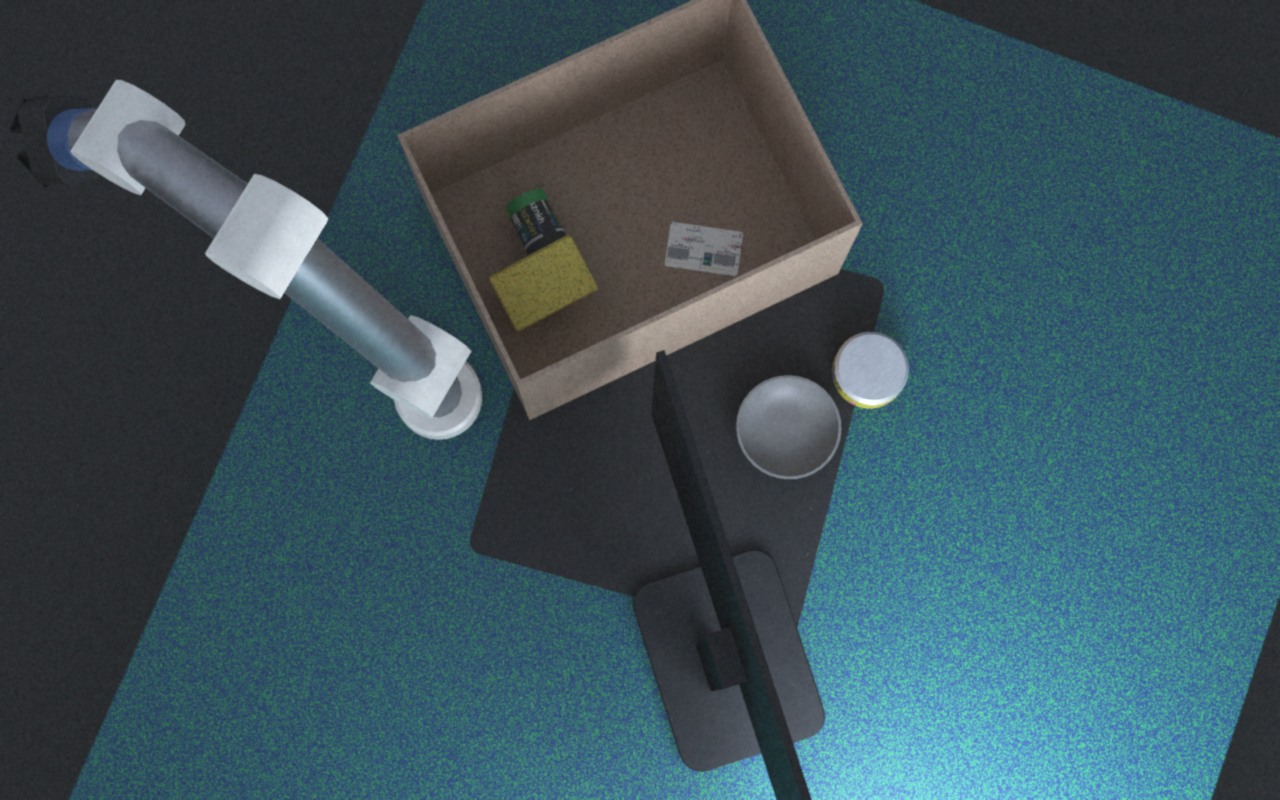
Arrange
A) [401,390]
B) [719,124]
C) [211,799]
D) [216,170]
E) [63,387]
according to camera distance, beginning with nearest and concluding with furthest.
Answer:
[216,170] < [401,390] < [211,799] < [719,124] < [63,387]

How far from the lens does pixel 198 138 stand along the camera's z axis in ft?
9.15

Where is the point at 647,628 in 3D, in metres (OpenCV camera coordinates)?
(0.008, 0.258, 1.981)

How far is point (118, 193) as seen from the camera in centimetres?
277.3

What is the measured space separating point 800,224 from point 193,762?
92.7cm

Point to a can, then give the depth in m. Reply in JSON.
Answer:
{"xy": [870, 370], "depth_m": 2.008}

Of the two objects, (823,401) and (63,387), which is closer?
(823,401)

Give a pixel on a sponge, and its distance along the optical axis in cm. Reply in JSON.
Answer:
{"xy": [543, 282], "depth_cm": 196.9}

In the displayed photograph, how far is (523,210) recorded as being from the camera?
202.0cm

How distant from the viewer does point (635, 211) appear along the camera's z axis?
2.07 m

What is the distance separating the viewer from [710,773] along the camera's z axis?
1.97m

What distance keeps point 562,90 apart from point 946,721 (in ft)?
2.71

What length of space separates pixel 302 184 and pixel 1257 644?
158.7cm

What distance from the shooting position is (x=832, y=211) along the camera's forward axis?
75.79 inches

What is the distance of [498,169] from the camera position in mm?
2079

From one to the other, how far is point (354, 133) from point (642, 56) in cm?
94.6

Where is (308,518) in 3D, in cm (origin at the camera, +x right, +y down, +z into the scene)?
(-37.9, 13.6, 201.1)

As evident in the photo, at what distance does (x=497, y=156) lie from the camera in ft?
6.75

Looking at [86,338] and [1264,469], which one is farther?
[86,338]
